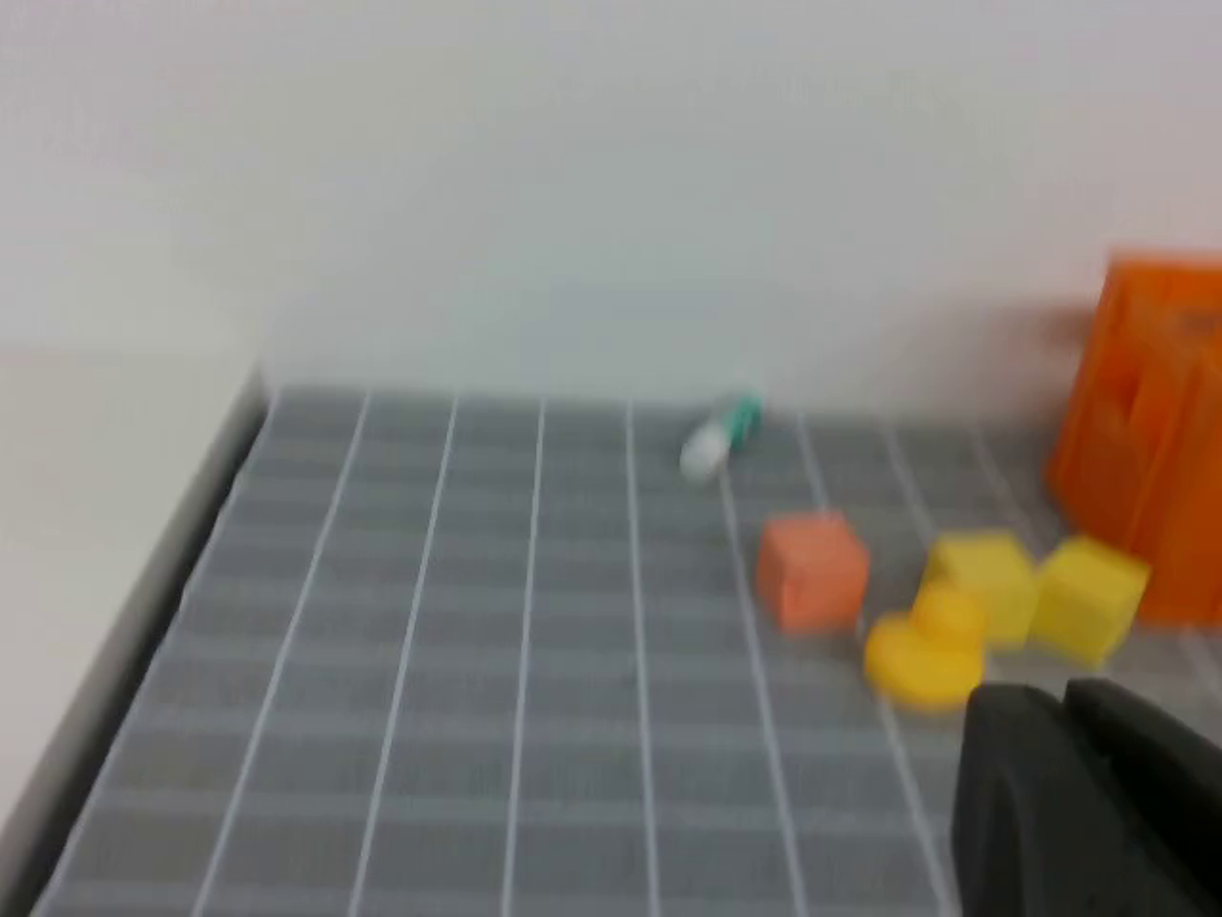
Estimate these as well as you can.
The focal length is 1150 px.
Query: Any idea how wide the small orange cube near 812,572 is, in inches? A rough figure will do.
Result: 2 inches
